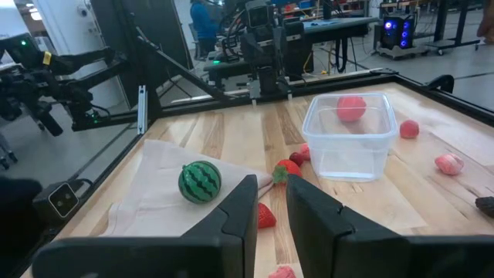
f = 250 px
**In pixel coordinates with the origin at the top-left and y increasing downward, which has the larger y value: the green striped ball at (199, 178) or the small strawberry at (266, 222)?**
the small strawberry

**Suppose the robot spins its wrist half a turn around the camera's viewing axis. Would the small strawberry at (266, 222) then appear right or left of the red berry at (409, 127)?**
right

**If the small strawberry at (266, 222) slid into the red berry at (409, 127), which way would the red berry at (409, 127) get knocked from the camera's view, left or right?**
right

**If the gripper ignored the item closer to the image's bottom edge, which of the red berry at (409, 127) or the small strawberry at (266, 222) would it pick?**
the red berry

